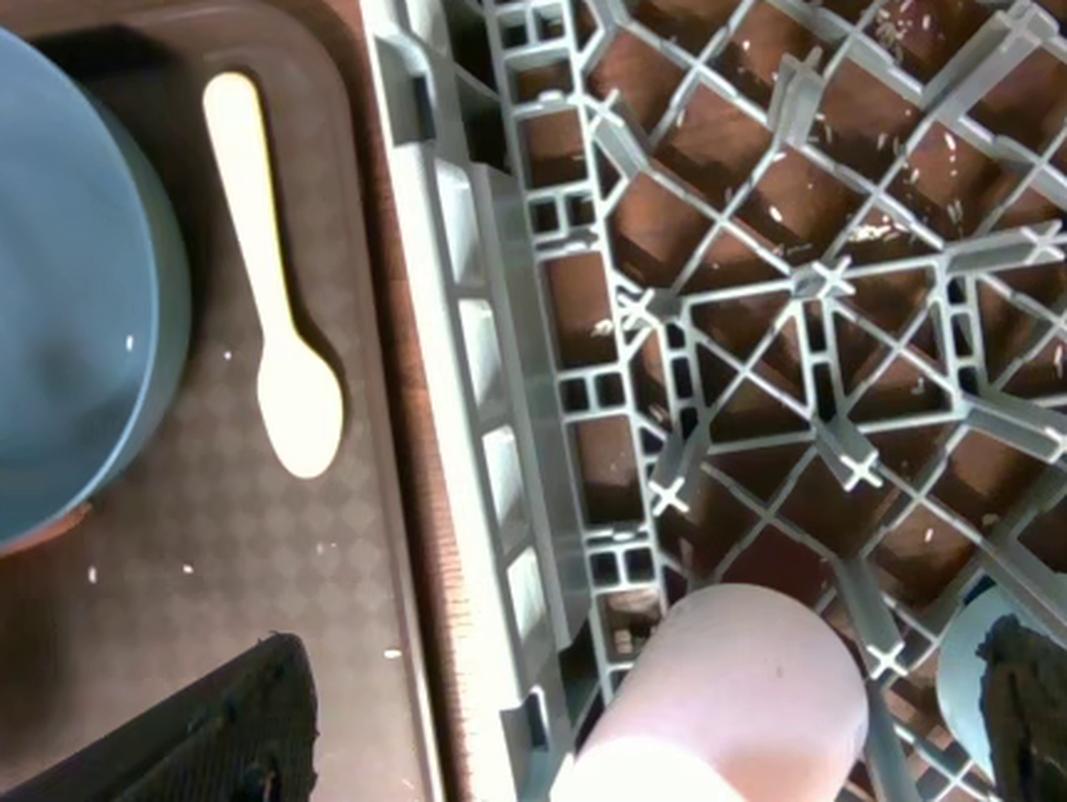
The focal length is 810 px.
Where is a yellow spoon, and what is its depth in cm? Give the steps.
Pixel: (301, 393)
Edges: (220, 75), (319, 474)
Size in the image = √((319 − 220)² + (474 − 75)²) = 411 px
Actual size ≈ 16.2 cm
Depth = focal length × actual size ÷ size in the image = 810 × 16.2 ÷ 411 = 31.9 cm
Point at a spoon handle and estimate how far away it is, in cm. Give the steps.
Pixel: (234, 120)
Edges: (226, 72), (271, 339)
Size in the image = √((271 − 226)² + (339 − 72)²) = 271 px
Actual size ≈ 10.5 cm
Depth = focal length × actual size ÷ size in the image = 810 × 10.5 ÷ 271 = 31.4 cm
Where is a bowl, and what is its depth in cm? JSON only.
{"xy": [21, 311], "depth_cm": 33.9}
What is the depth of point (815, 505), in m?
0.30
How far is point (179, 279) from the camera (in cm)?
30.0
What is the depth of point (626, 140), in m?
0.25
